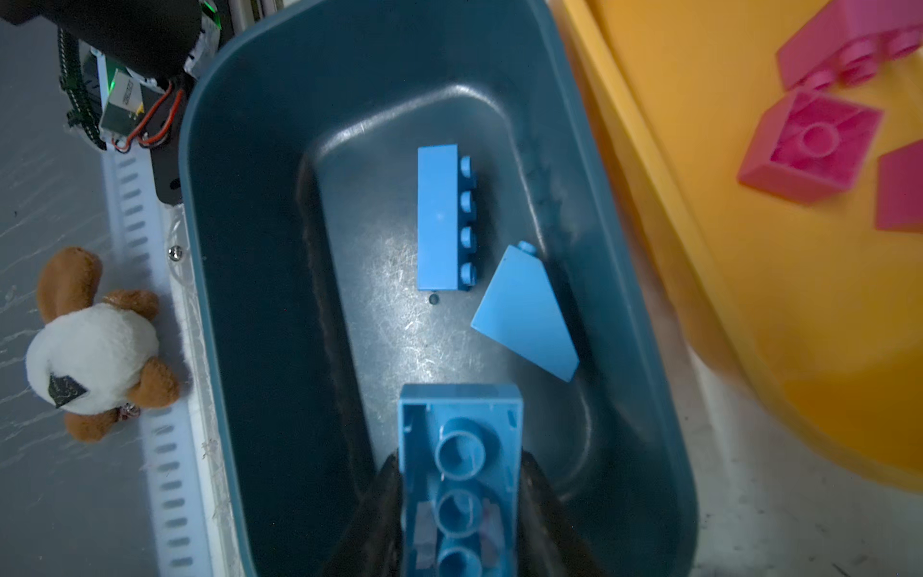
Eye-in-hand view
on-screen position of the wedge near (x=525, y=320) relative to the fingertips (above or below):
above
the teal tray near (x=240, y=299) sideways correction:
4.0 inches left
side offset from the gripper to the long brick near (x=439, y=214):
0.4 inches left
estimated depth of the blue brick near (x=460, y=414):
3.3 inches
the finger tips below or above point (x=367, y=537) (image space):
above
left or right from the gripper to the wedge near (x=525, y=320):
right
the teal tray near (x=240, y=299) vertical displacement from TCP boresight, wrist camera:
0.6 inches up
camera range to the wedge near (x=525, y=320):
5.5 inches
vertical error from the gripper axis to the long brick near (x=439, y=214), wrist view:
1.9 inches up
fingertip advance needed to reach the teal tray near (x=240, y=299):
2.6 inches
